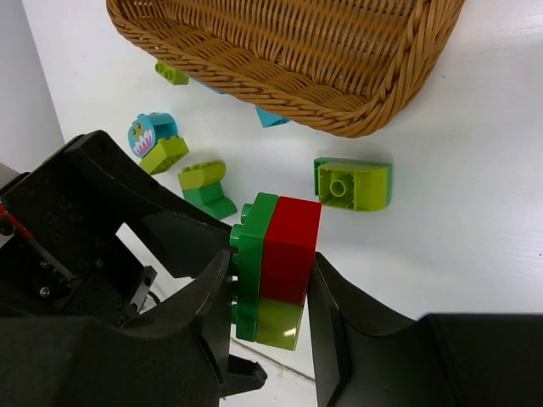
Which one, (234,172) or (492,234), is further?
(234,172)

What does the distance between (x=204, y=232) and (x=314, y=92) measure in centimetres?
12.5

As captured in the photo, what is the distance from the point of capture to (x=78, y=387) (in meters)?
0.04

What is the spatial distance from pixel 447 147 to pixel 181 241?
0.18m

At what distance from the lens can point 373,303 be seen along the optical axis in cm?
8.6

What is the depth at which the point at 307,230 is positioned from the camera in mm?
129

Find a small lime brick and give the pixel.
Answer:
(170,73)

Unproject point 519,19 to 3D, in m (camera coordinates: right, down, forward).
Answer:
(0.133, -0.103, 0.181)

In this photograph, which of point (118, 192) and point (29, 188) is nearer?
point (29, 188)

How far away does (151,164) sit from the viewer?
39.6 cm

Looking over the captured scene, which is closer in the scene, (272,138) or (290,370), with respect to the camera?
(272,138)

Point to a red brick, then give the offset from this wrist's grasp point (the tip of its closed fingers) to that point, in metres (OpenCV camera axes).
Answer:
(290, 245), offset (0.007, -0.008, -0.027)

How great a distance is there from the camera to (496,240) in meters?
0.22

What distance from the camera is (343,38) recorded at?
23.6 centimetres

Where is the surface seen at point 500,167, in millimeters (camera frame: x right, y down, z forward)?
(140, -25, 208)

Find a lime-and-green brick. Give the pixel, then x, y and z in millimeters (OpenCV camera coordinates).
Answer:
(352, 182), at (56, -19, 249)

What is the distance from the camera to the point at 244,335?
0.497 ft

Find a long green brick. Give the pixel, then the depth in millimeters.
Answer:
(252,263), 129 millimeters

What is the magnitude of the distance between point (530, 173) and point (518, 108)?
39 millimetres

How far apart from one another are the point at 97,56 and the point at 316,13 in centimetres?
35.3

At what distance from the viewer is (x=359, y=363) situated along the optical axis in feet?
0.20
